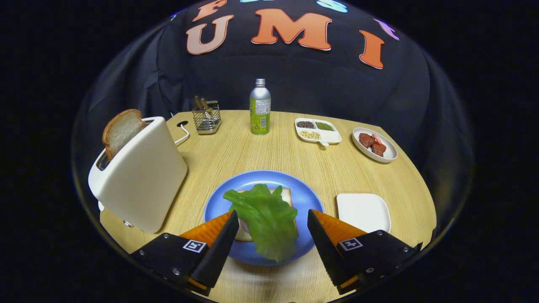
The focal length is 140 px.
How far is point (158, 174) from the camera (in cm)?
17.2
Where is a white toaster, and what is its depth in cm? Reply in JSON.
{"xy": [154, 159], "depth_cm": 16.2}
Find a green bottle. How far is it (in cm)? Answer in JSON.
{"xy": [261, 97], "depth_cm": 35.4}
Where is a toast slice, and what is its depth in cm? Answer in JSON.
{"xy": [242, 235], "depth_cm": 17.4}
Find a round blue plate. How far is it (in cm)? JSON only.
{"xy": [305, 201], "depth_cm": 24.3}
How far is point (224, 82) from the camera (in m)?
0.602
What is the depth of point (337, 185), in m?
0.290
